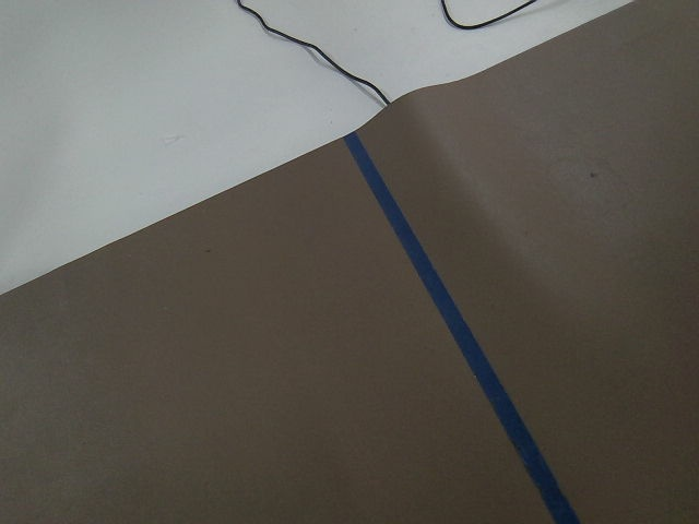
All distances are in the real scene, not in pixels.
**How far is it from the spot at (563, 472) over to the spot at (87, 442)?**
about 26.8 cm

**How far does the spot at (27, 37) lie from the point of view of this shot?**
about 71.3 cm

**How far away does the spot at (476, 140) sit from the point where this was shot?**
about 34.5 cm

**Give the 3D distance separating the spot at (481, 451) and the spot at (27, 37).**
about 80.8 cm

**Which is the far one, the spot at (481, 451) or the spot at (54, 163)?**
the spot at (54, 163)

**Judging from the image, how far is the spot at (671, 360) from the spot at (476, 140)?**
about 17.7 cm

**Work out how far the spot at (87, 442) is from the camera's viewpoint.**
about 30.6 cm

